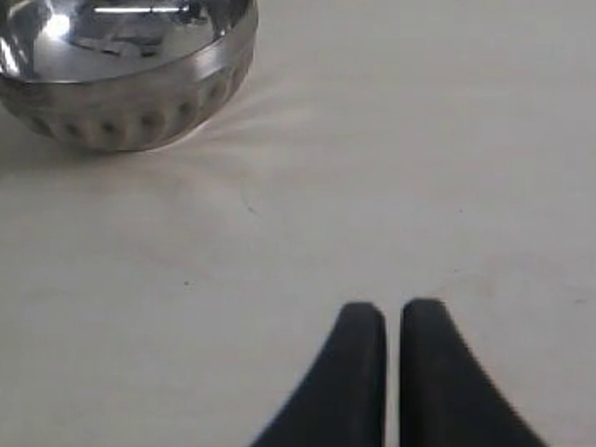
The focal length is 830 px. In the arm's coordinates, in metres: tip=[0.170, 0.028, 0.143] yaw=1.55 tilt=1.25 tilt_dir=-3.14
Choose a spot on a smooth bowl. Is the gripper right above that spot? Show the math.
Smooth bowl: pixel (113, 46)
Where the gripper would land: below the image
Offset right in the image ≈ -0.165 m
Offset up in the image ≈ 0.328 m
Image right, in the arm's axes = (cos(yaw), sin(yaw)) = (cos(1.55), sin(1.55)) = (0.021, 1.000)
Image up, in the arm's axes = (-sin(yaw), cos(yaw)) = (-1.000, 0.021)
Move = offset right · image right + offset up · image up = -0.165 · (0.021, 1.000) + 0.328 · (-1.000, 0.021) = (-0.331, -0.158) m
New position = tip + move = (0.170, 0.028) + (-0.331, -0.158) = (-0.161, -0.130) m
Length of the move = √((-0.331)² + (-0.158)²) = 0.367 m
Lined up (within 0.02 m)? 0.367 ≥ 0.02, so no
